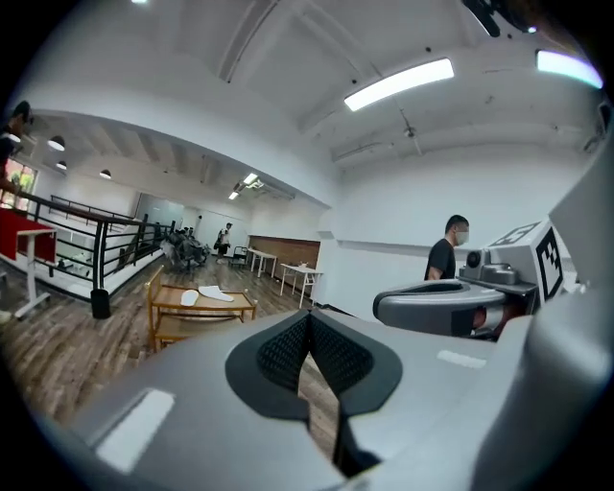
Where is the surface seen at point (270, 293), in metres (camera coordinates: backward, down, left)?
(-3.149, 1.227, 0.889)

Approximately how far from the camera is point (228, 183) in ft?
18.041

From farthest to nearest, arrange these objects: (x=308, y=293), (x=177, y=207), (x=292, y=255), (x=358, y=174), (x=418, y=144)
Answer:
(x=177, y=207)
(x=292, y=255)
(x=308, y=293)
(x=358, y=174)
(x=418, y=144)

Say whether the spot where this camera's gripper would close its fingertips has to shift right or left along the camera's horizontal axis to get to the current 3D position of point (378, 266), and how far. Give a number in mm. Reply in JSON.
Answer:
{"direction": "right", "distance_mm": 1201}

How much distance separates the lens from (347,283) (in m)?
2.717

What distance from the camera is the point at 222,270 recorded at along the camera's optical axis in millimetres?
4093

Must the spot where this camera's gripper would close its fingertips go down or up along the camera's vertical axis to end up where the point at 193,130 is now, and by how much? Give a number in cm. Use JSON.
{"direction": "up", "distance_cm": 144.5}

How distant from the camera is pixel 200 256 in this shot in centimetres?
373.6

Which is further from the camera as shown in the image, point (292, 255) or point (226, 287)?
point (292, 255)

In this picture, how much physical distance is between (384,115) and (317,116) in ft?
3.610

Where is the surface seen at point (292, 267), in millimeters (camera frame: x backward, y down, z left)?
(-3029, 563, 354)

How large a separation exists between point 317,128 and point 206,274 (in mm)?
4224

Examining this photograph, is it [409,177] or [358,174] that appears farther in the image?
[358,174]

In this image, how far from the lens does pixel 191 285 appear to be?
7.739 feet

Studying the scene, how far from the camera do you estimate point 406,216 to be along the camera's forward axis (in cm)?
203.6

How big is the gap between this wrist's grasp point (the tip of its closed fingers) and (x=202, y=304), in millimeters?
979

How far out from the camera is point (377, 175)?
2501mm

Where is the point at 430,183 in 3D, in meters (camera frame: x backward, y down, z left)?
(-1.792, -0.899, -1.909)

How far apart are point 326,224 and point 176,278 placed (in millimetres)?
3447

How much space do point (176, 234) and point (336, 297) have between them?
548.2cm

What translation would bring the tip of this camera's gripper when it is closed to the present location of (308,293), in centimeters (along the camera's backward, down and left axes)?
(-336.3, 127.6, 1.7)

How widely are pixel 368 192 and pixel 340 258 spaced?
144.4cm

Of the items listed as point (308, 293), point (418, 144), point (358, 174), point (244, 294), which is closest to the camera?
point (244, 294)

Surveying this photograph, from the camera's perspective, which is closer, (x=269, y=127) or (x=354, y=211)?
(x=269, y=127)

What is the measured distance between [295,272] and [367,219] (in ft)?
6.932

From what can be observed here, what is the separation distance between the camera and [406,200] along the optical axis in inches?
81.21

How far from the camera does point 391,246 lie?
2235 mm
